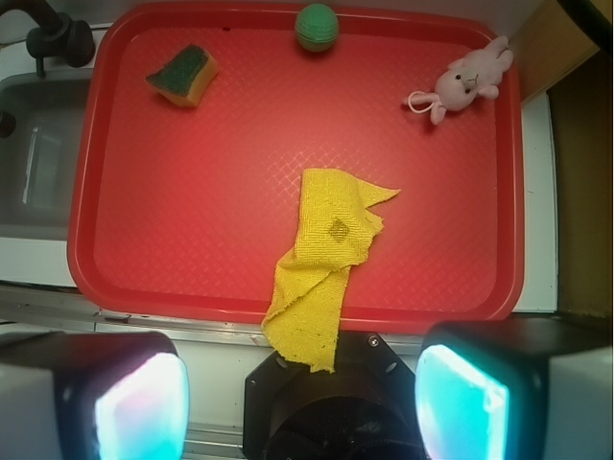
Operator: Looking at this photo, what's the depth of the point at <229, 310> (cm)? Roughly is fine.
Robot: ~28 centimetres
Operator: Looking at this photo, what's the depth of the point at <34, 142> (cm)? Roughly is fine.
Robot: ~32 centimetres
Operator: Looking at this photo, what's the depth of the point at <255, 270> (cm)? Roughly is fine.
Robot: ~29 centimetres
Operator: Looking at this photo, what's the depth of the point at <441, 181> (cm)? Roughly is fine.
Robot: ~29 centimetres
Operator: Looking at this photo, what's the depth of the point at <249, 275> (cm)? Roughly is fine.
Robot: ~29 centimetres
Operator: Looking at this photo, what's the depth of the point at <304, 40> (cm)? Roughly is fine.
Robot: ~29 centimetres
